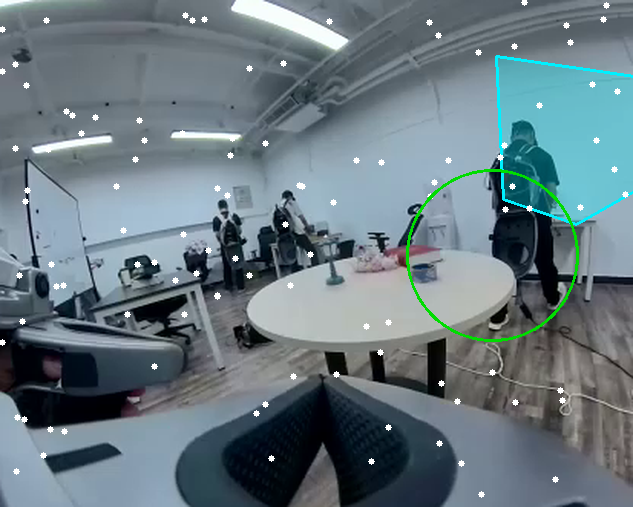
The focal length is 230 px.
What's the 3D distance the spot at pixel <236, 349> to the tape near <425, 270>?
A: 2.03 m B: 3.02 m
A
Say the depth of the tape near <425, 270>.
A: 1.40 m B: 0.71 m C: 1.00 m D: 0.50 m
B
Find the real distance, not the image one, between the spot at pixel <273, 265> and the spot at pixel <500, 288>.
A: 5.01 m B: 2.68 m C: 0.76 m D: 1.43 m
A
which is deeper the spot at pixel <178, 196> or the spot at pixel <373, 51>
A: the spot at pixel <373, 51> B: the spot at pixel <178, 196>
B
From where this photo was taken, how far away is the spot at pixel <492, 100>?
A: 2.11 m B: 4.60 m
A
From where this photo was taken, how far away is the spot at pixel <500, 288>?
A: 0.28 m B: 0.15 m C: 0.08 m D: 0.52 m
D
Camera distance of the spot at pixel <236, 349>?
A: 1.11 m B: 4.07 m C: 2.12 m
C
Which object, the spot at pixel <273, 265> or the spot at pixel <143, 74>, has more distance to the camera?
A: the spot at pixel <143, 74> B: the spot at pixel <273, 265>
B
